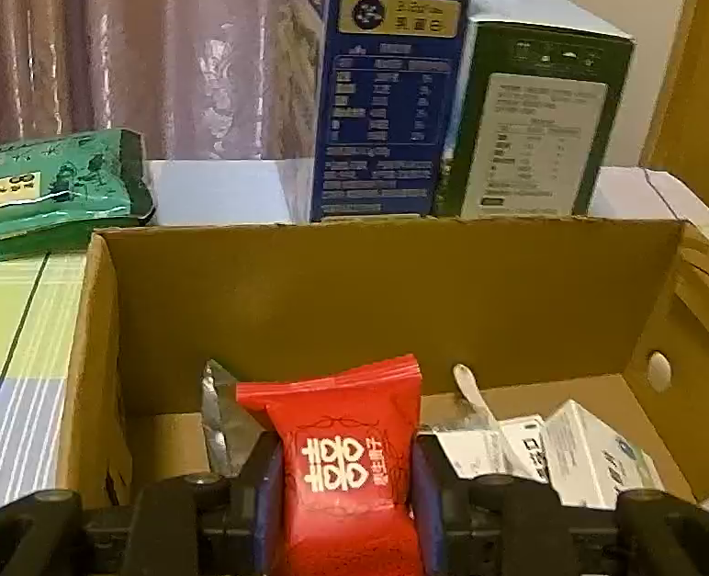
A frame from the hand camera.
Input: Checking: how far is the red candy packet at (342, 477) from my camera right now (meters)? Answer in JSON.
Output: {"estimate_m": 0.144}
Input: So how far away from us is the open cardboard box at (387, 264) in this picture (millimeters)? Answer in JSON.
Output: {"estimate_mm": 352}
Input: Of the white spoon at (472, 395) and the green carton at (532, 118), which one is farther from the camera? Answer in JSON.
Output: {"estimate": "green carton"}
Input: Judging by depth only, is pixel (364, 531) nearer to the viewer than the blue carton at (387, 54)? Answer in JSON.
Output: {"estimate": true}
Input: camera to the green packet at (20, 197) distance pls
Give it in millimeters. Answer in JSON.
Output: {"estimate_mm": 467}
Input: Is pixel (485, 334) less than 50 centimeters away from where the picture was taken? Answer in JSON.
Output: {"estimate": true}
